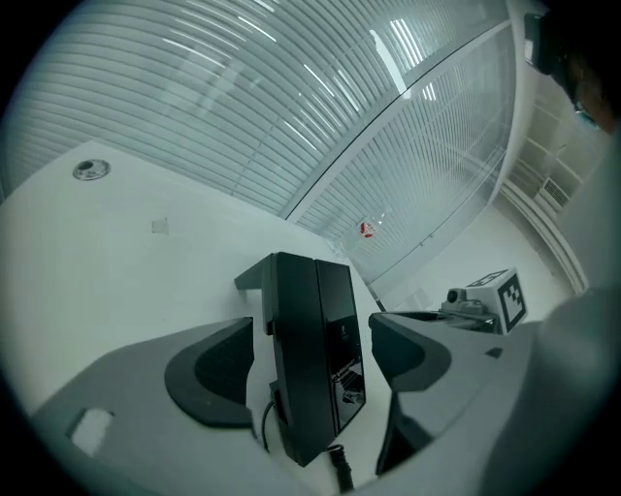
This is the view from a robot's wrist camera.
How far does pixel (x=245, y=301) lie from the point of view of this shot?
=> About 16.8 cm
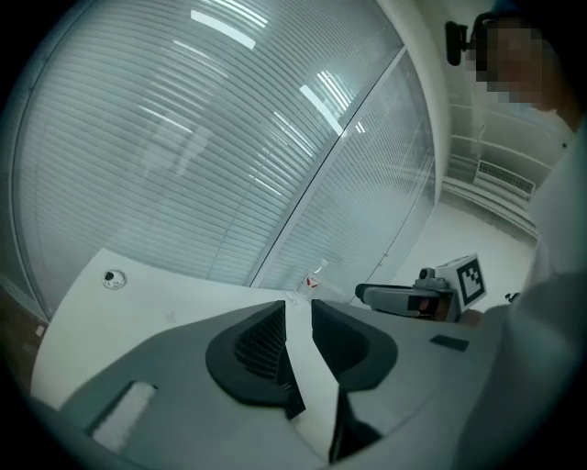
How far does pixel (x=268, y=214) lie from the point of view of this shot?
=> About 45.6 cm
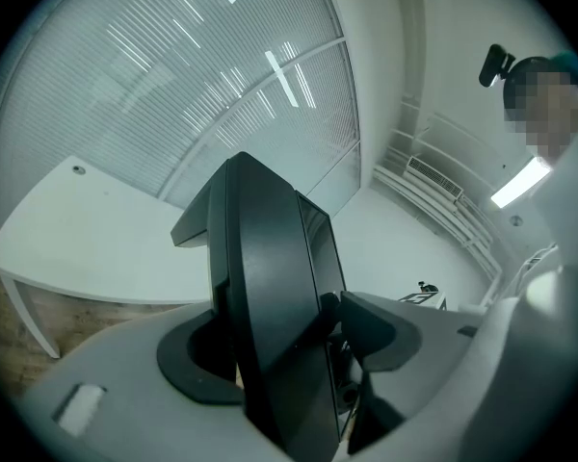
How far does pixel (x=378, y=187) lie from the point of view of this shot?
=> About 238.5 cm
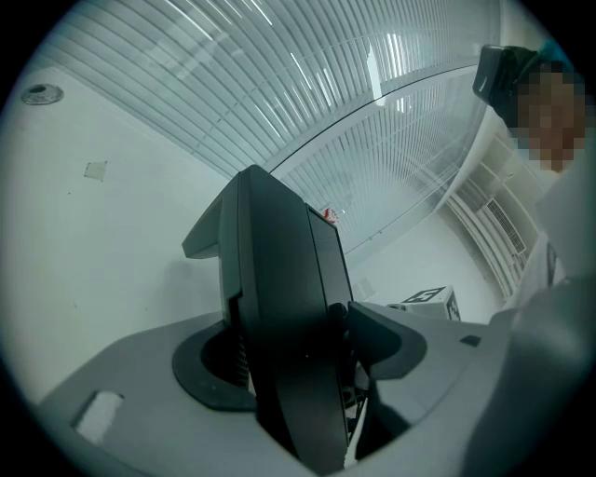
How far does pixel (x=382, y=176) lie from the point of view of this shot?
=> About 55.6 cm
